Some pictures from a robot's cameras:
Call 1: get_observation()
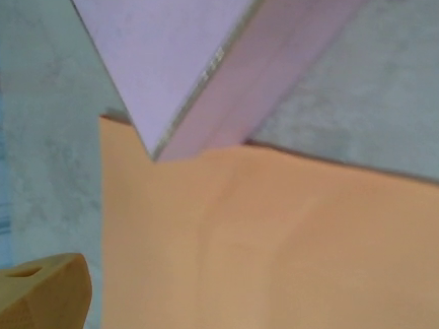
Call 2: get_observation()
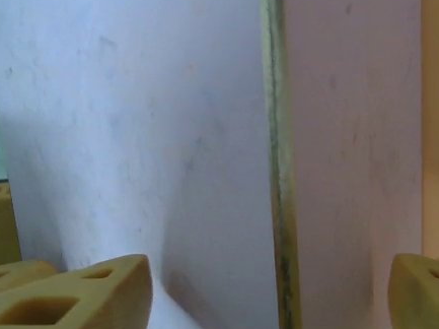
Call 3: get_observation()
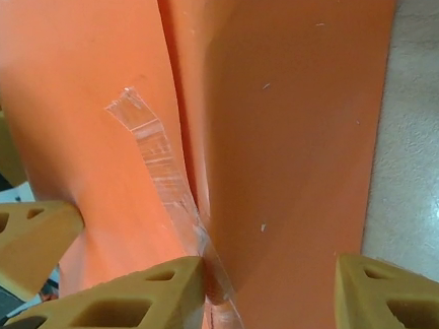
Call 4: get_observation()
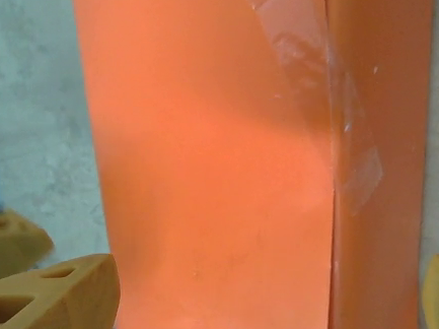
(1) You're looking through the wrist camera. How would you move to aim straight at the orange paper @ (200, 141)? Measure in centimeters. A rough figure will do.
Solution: Left 3cm / up 0cm.
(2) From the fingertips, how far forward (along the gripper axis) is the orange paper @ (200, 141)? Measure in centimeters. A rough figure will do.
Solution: 6cm.
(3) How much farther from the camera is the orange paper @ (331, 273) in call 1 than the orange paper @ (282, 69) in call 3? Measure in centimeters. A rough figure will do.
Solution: 13cm.
